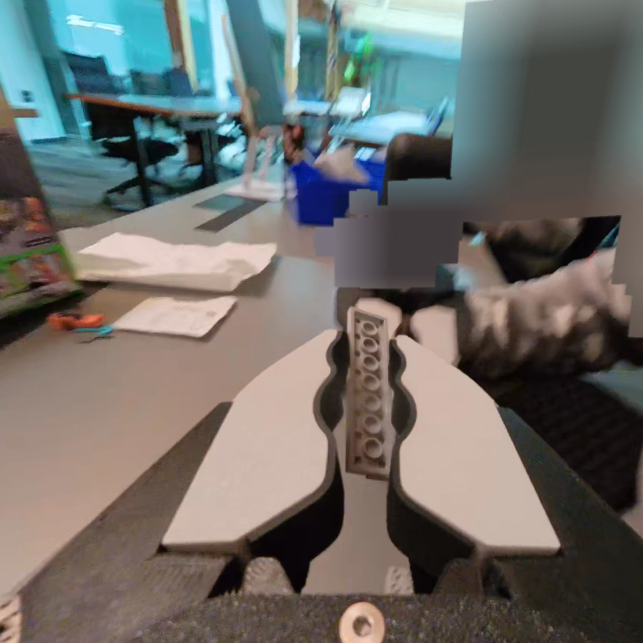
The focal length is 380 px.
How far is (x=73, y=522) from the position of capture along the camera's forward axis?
23.8cm

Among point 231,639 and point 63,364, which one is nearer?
point 231,639

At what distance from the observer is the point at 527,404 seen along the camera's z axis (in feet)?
1.021

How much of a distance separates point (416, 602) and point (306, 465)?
0.034m

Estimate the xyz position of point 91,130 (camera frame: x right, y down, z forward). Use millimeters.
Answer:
(-1676, -1370, 3334)

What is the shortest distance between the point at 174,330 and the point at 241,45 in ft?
2.768

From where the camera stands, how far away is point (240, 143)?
5521mm

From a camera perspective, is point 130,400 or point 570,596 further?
point 130,400

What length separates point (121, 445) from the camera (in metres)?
0.293

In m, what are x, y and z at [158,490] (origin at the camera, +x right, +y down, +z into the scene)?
(-0.030, 0.033, 0.072)

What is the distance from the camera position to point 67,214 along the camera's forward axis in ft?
10.671

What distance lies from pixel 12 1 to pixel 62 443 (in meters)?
6.805

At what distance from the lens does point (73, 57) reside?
3331 millimetres

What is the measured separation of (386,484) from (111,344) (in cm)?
31.3

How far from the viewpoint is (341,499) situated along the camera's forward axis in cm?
7.6

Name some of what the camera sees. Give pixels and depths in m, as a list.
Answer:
- paper sheet (177, 316): 0.462 m
- long light grey lego plate (369, 397): 0.127 m

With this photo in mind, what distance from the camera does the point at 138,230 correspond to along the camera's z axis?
776 millimetres

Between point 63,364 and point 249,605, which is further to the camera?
point 63,364
